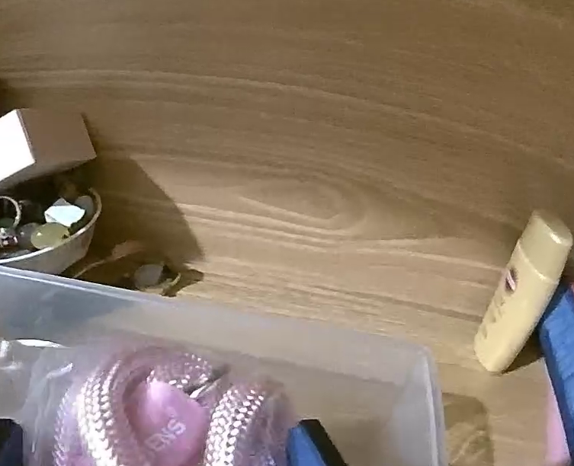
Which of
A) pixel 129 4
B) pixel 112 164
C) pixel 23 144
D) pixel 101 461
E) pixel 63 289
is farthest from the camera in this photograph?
pixel 112 164

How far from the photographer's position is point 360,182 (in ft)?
0.945

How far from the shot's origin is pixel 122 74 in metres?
0.267

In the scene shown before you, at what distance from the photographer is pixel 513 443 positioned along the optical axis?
0.772 feet

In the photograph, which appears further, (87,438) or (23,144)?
(23,144)

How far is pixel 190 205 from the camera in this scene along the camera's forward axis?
306 mm

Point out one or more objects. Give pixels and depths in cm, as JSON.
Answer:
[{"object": "cream tube", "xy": [521, 293], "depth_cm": 25.2}]

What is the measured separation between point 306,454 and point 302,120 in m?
0.209

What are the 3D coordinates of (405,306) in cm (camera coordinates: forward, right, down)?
(32.1, 8.4, 4.8)

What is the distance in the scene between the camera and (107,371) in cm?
10.7

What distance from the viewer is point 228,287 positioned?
1.038 feet

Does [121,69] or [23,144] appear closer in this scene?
[23,144]

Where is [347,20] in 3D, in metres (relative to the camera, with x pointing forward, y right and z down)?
(0.242, 0.040, -0.116)

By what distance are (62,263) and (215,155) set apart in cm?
11.3

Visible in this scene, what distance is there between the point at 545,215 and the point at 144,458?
24.6 centimetres

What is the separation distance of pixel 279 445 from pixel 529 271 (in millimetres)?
200

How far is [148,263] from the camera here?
1.000 feet

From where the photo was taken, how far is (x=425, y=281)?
313 mm
